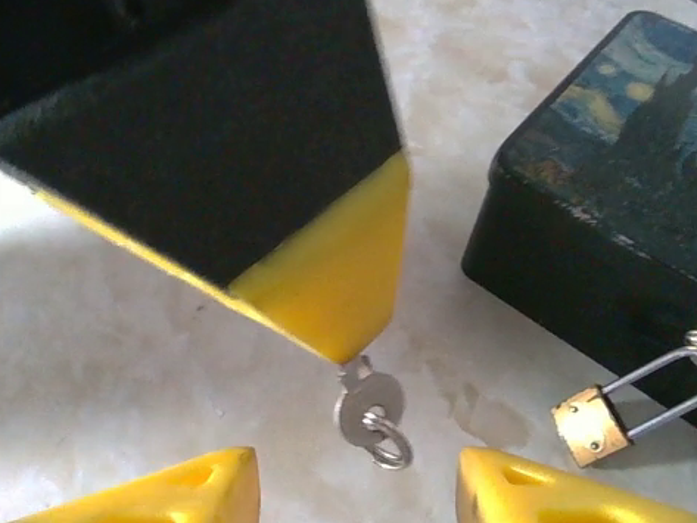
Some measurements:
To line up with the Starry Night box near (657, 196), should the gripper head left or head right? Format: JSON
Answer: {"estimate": "right"}
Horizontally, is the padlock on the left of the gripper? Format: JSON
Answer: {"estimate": false}
